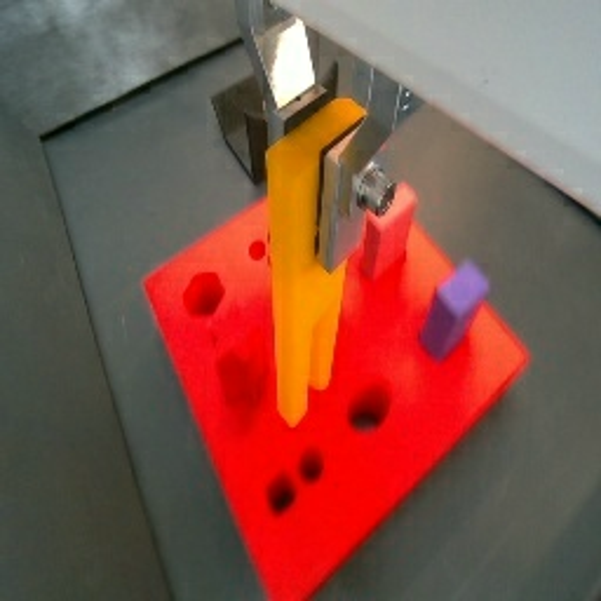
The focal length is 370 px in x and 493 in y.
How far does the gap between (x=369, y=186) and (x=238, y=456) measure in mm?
185

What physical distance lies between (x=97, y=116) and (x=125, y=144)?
0.242 ft

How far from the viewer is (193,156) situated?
0.47 m

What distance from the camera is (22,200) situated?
389 mm

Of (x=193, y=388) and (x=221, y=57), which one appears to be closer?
(x=193, y=388)

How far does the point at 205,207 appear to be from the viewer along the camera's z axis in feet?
1.40

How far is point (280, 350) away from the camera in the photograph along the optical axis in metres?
0.19

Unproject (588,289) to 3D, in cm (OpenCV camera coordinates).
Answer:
(29.3, -1.0, 36.2)

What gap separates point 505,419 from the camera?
0.31 metres

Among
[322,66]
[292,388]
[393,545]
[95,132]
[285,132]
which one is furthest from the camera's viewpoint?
[322,66]

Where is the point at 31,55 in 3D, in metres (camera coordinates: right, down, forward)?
(-0.341, -0.243, 0.475)

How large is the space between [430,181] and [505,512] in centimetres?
27.5

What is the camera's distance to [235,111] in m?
0.47

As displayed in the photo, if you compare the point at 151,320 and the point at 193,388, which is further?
the point at 151,320

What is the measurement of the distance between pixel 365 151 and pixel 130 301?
1.055 ft

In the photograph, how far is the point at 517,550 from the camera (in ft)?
0.88

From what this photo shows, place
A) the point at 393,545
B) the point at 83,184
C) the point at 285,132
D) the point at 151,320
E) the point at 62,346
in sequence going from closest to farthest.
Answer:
the point at 285,132 < the point at 393,545 < the point at 62,346 < the point at 151,320 < the point at 83,184

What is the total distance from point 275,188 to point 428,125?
1.364ft

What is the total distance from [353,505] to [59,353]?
0.26 meters

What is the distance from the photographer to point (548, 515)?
27.8 centimetres

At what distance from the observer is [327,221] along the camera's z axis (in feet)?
0.44

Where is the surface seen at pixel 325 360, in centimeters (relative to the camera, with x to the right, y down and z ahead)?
(1.9, 2.6, 22.7)

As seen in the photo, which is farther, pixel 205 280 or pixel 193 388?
pixel 205 280
